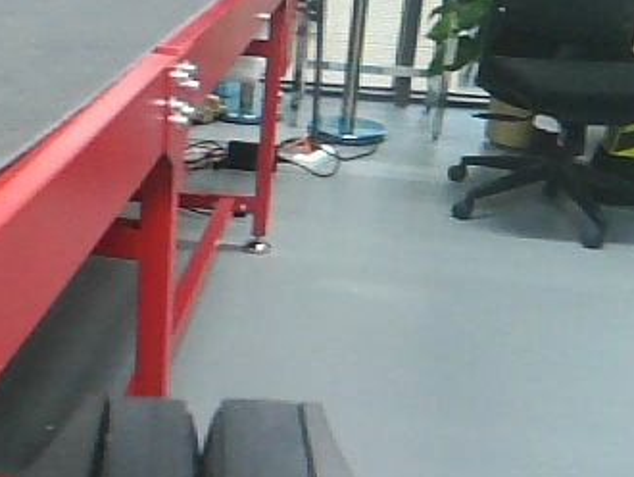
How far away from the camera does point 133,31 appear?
1.137 meters

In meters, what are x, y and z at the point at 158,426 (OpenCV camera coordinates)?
(-0.019, 0.023, 0.112)

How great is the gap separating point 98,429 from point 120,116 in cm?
74.5

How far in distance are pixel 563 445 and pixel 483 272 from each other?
851 mm

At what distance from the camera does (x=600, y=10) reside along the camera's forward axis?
336.9cm

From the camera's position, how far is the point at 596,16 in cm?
337.3

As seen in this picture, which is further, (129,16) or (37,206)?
(129,16)

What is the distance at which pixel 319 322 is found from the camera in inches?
91.01

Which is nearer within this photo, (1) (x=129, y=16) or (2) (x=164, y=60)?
(2) (x=164, y=60)

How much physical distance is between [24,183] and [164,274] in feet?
1.672

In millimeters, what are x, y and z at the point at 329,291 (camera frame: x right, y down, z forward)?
(32, 136, 2481)

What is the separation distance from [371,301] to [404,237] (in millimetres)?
496

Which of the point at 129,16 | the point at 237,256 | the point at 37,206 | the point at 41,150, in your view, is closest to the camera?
the point at 37,206

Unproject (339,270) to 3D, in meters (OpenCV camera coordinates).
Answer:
(0.060, 0.086, 2.629)

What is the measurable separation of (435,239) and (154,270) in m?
1.864

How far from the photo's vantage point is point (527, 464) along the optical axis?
1.830 meters

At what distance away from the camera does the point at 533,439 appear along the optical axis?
1914 mm

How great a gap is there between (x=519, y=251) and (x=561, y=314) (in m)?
0.423

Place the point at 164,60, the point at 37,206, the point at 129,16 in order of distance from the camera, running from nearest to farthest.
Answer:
the point at 37,206 < the point at 164,60 < the point at 129,16

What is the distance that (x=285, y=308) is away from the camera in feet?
7.762

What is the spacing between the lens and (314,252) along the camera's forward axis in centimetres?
272.2

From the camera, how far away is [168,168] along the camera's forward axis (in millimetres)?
1070

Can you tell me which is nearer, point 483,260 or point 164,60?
point 164,60
